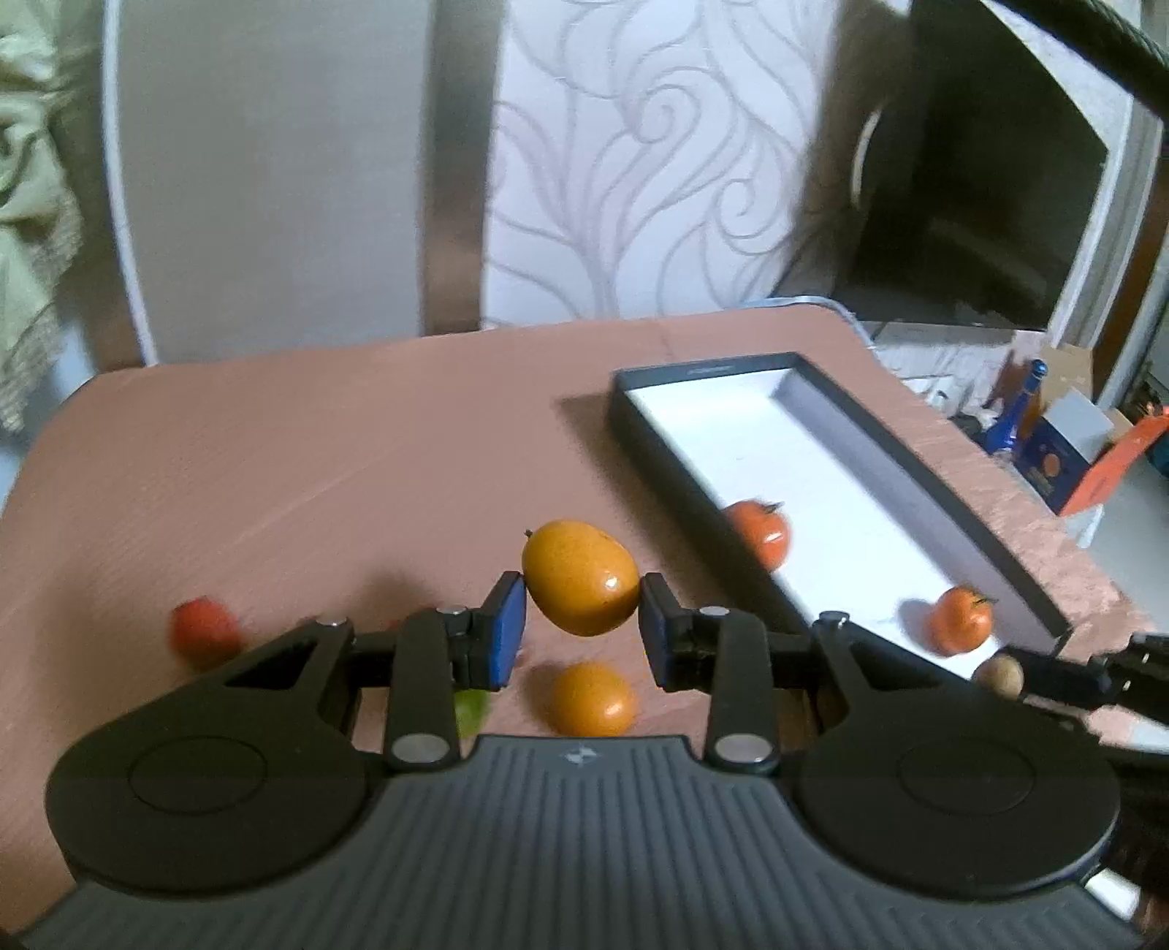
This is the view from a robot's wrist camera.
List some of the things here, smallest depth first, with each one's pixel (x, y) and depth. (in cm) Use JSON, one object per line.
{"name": "red fruit", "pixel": [204, 633], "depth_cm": 18.2}
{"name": "red tomato", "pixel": [764, 527], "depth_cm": 26.2}
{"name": "black and white tray", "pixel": [877, 536], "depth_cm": 31.6}
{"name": "blue bottle", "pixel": [1001, 438], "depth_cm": 103.9}

